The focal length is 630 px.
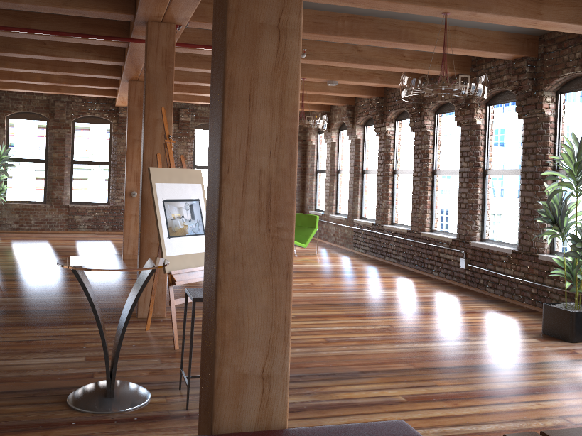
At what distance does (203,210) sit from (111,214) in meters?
9.91

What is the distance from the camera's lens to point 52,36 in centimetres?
748

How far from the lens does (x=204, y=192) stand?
6113 mm

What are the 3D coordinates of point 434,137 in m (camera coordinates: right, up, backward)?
(2.41, 1.35, -10.54)

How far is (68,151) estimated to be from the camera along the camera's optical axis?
15.0 m

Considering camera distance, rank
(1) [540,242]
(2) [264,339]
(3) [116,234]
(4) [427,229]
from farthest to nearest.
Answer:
(3) [116,234] → (4) [427,229] → (1) [540,242] → (2) [264,339]

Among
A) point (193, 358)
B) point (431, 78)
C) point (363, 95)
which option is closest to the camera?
point (193, 358)

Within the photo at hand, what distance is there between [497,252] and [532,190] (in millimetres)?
1085

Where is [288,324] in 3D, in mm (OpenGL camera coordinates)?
(-8, -396, -2379)

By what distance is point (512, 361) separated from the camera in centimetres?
553

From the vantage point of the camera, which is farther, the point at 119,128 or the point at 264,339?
the point at 119,128

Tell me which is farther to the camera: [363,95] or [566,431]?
[363,95]

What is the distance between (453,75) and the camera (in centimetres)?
552

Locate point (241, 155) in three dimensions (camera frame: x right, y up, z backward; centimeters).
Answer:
(-18, 23, -228)

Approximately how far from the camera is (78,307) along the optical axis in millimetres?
6991

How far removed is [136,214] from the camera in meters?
10.8

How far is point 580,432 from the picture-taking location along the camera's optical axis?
8.37 ft

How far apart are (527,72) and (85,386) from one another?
6.25 metres

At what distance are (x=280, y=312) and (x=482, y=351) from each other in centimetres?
398

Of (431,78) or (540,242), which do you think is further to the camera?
(540,242)

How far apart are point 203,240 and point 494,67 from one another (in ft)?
16.6

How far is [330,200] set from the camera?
14.9 m

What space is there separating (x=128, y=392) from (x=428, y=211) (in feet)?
24.2
